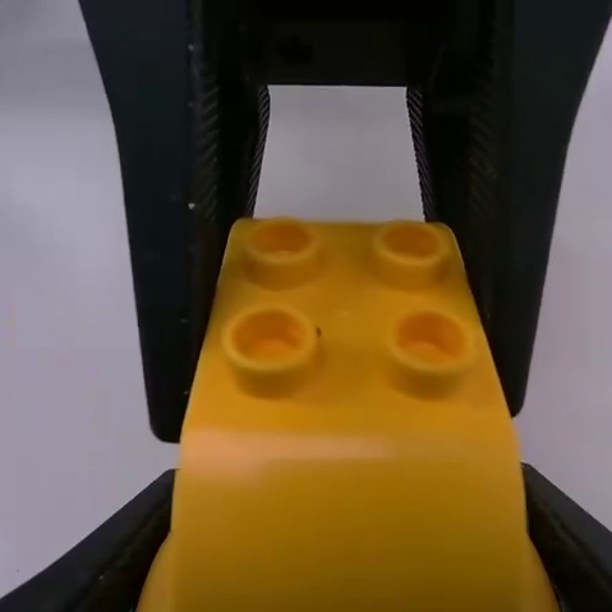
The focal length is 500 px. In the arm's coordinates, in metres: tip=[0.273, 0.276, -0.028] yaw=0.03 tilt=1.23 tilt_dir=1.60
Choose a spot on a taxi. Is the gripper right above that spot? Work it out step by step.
Taxi: at (349, 396)
Going straight down, the gripper lands at: (347, 496)
Gap right in the image ≈ 0.001 m
Gap up in the image ≈ -0.011 m, after correcting for the viewing angle (in raw pixels, the point is above the landing spot)
Image right, in the arm's axes = (cos(yaw), sin(yaw)) = (cos(0.03), sin(0.03)) = (1.000, 0.030)
Image up, in the arm's axes = (-sin(yaw), cos(yaw)) = (-0.030, 1.000)
Move = gap right · image right + gap up · image up = 0.001 · (1.000, 0.030) + (-0.011) · (-0.030, 1.000) = (0.001, -0.011) m
Goal = tip + move = (0.273, 0.276) + (0.001, -0.011) = (0.274, 0.265) m
Distance to move = √(0.001² + (-0.011)²) = 0.011 m
Lined up (within 0.02 m)? 0.011 < 0.02, so yes
